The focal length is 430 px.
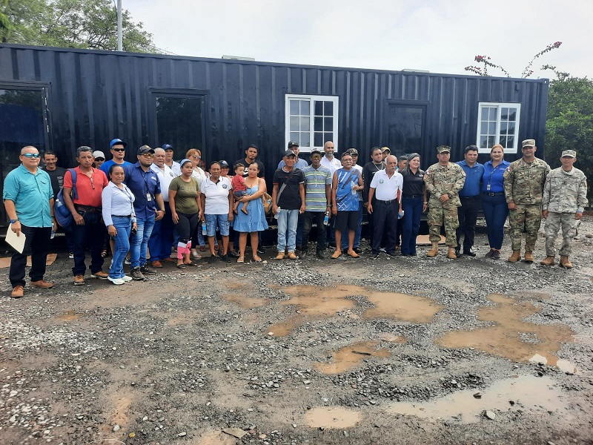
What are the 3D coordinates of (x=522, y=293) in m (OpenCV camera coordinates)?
(2.57, 0.80, 4.90)

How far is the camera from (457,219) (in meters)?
6.57

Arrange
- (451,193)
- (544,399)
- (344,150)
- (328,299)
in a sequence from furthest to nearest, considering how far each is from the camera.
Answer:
(344,150) > (451,193) > (328,299) > (544,399)

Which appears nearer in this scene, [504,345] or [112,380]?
[112,380]

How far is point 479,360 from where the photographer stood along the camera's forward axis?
3.26 metres

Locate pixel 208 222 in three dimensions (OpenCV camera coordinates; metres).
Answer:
(-1.28, -0.01, 6.28)

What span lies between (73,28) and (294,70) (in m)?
20.2

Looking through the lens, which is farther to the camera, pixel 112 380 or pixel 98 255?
pixel 98 255

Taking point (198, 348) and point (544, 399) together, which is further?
point (198, 348)

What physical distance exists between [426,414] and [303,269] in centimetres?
346

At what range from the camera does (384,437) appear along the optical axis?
7.68ft

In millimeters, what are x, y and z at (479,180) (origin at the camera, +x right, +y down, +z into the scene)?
(2794, -640, 6609)

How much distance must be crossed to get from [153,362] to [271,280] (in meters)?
2.33

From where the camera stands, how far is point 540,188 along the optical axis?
20.2 ft

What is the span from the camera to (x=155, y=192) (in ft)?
18.7

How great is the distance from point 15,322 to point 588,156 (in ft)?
48.0

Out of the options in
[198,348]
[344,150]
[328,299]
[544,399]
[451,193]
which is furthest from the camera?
[344,150]

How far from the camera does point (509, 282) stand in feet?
17.4

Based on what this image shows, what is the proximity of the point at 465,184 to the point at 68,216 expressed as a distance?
5522 mm

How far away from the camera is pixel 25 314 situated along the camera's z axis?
13.8ft

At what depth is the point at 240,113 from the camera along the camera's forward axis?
7.48 metres

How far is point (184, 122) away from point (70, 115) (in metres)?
1.72

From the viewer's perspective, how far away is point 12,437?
2301 millimetres
